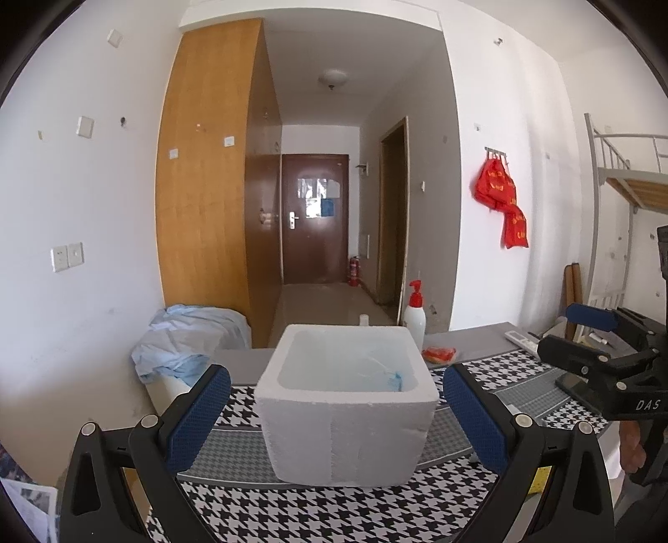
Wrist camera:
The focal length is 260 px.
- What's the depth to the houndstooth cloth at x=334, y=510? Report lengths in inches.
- 8.9 in.
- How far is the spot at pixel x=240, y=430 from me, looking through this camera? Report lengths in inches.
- 13.9 in.
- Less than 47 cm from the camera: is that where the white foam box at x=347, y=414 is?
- Yes.
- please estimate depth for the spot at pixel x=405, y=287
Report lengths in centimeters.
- 228.2 cm.
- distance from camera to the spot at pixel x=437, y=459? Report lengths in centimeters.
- 29.4 cm.
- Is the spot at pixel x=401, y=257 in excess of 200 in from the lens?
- No.
